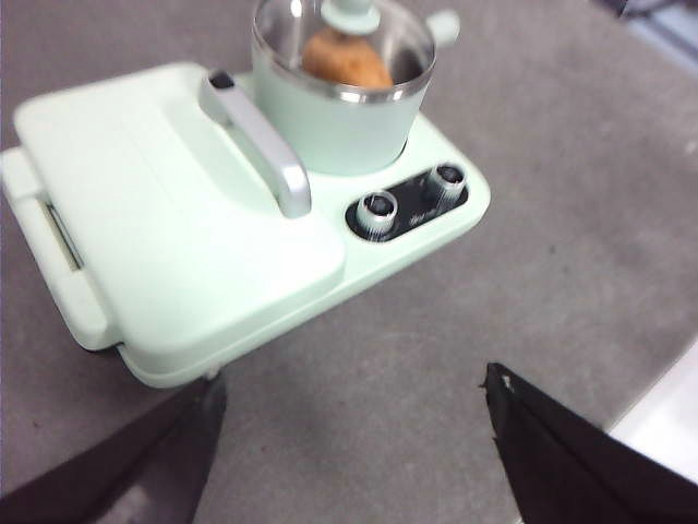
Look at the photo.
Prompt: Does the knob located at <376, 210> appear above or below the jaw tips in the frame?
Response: Above.

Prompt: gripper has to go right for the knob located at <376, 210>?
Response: yes

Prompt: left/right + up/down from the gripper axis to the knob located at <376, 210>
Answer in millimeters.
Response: 15 mm right; 33 mm down.

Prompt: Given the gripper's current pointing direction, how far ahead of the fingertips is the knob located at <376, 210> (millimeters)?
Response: Approx. 300 mm.

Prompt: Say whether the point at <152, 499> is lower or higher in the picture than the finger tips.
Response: Lower.

